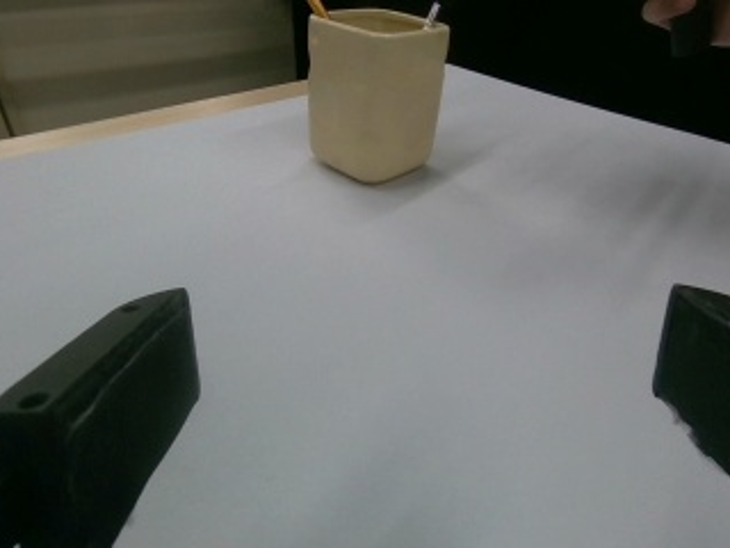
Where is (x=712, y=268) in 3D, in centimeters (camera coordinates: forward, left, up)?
(32.4, -23.3, 0.4)

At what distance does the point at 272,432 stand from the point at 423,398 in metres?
0.07

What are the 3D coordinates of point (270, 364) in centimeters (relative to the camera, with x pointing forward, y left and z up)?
(23.2, 4.4, -4.2)

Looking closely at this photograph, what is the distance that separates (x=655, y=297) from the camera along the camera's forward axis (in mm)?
294

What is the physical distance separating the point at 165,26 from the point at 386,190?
4.590 ft

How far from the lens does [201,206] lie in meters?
0.34

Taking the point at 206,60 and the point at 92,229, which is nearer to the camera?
the point at 92,229

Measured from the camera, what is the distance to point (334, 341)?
0.25 meters

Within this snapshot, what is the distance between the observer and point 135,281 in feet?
0.90

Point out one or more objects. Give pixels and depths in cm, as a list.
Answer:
- cup [377, 92]: 33.9 cm

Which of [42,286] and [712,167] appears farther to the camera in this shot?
[712,167]

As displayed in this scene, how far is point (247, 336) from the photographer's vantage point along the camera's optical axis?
0.807 ft

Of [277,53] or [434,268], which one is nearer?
[434,268]

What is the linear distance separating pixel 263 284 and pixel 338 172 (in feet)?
0.51

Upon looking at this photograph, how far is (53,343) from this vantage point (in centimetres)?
23.3

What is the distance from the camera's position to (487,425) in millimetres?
211

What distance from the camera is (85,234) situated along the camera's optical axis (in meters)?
0.31

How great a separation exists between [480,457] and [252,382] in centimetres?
10.3
